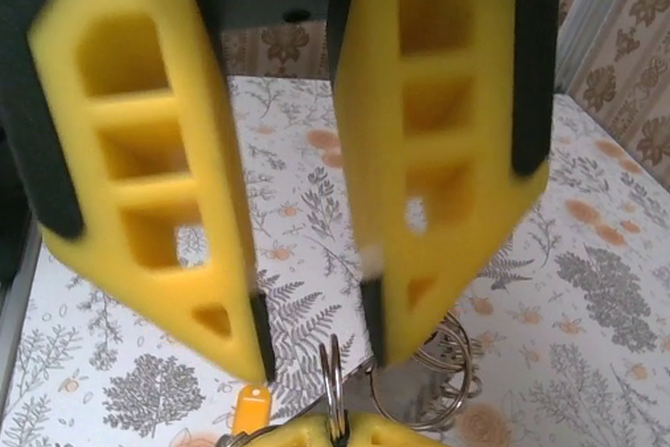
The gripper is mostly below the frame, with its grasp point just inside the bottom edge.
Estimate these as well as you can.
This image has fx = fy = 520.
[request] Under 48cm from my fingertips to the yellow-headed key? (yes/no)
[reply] yes
